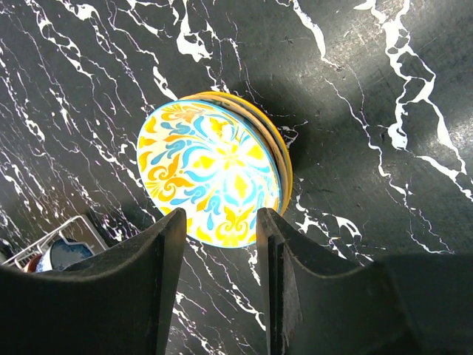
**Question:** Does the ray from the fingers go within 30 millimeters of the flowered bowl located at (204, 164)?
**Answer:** no

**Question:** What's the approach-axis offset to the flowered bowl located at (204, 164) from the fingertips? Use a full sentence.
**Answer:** In the gripper's forward direction, the gap from the tips to the flowered bowl located at (204, 164) measures 9.5 centimeters.

